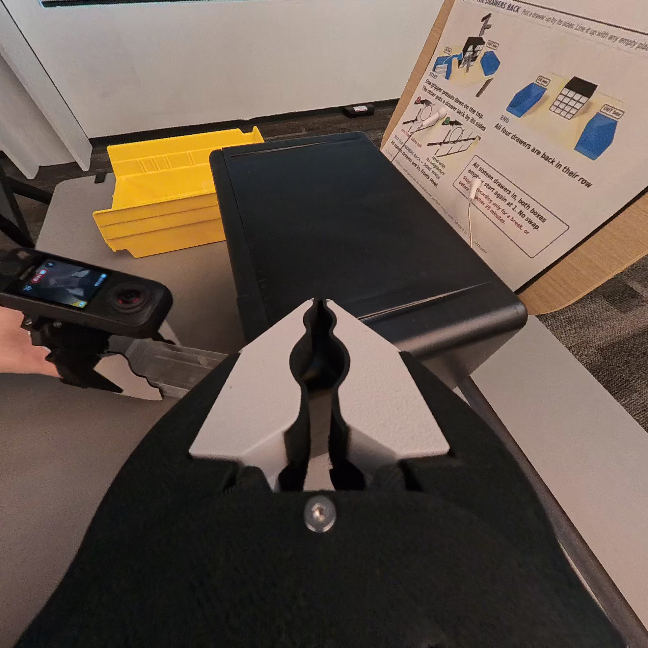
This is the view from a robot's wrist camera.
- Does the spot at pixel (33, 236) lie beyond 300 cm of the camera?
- no
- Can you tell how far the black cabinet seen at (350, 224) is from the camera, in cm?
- 20.0 cm
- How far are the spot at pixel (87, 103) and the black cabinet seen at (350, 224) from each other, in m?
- 3.053 m
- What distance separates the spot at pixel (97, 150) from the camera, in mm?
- 2236 mm
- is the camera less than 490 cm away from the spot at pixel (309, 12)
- yes
